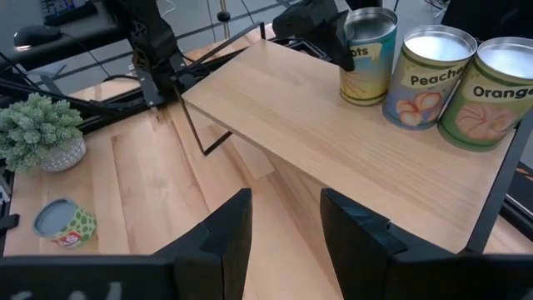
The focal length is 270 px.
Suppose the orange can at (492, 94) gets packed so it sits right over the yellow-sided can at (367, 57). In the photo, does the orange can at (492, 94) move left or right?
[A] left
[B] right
A
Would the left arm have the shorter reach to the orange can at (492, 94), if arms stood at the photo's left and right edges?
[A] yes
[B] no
B
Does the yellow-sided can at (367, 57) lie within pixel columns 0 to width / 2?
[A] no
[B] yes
A
